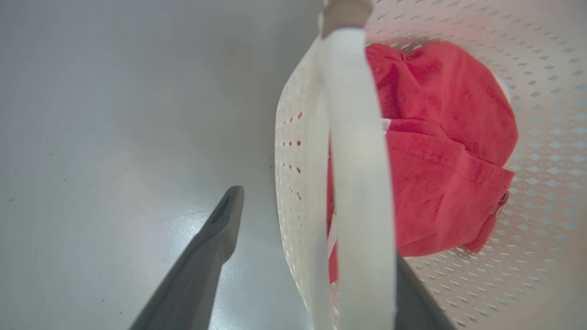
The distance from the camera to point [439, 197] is 174 millimeters.
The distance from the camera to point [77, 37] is 150 millimeters.
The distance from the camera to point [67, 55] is 150 millimeters.
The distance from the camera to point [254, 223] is 193 millimeters.
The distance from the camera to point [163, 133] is 170 millimeters.
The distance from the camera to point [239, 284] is 196 millimeters.
